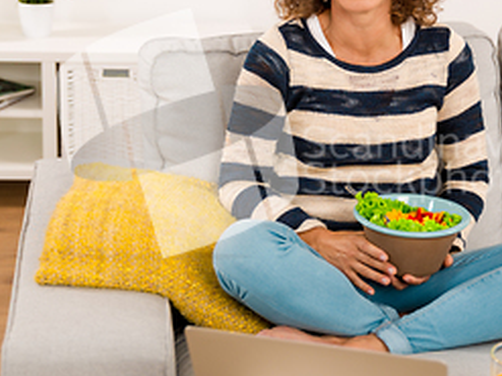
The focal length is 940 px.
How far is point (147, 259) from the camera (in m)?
1.527
